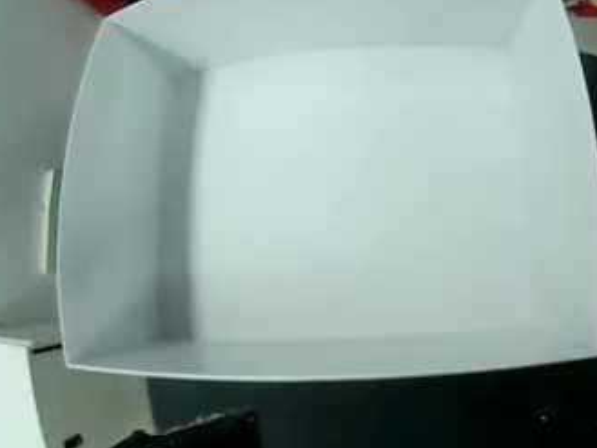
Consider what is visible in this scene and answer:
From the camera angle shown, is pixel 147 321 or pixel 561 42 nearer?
pixel 561 42

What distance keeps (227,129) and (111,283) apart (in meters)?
0.190

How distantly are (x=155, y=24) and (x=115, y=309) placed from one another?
265 millimetres

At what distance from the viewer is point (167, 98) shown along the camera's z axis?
1.349 ft

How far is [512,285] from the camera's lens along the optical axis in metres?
0.306

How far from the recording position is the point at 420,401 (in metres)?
0.308

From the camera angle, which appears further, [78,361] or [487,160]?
[487,160]

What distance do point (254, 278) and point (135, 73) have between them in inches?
9.76

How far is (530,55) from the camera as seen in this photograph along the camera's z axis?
271mm

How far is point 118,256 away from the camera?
13.37 inches

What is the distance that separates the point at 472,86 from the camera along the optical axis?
340mm

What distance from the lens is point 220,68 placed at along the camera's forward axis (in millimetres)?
410

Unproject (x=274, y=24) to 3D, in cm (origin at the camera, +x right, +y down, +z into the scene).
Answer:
(-3.3, -19.4, 34.0)

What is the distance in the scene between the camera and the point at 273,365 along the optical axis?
25.1 centimetres

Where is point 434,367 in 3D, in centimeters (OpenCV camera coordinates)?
(8.2, 8.8, 21.4)

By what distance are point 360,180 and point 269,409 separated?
23.4 cm

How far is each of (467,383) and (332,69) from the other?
0.336 m

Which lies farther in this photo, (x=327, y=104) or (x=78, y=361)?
(x=327, y=104)

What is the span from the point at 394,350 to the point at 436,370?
0.067 meters

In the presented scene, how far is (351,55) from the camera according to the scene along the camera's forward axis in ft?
1.228

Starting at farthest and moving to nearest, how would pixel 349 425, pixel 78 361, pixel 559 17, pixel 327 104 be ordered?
pixel 327 104
pixel 349 425
pixel 78 361
pixel 559 17

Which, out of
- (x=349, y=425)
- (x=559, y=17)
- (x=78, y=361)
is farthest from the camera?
(x=349, y=425)

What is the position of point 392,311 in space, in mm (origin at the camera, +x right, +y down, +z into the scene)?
(84, 78, 329)
